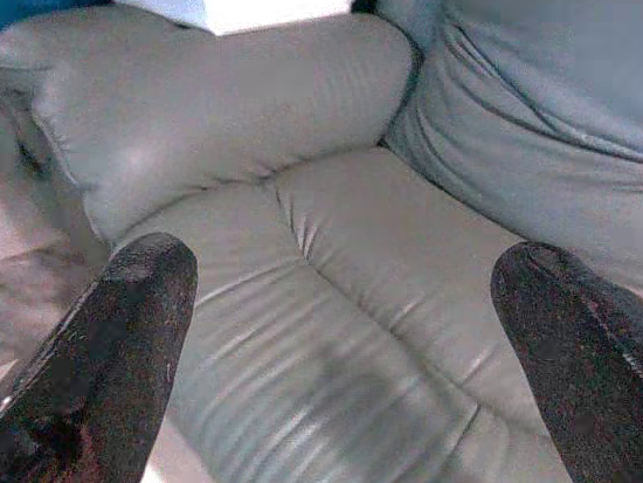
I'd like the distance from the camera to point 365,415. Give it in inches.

17.6 in

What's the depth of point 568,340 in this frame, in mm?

77 mm

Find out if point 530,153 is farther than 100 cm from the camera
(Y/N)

N

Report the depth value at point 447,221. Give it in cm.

69.3 cm

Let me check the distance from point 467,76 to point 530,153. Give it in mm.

151 mm

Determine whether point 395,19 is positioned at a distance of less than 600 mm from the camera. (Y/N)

N

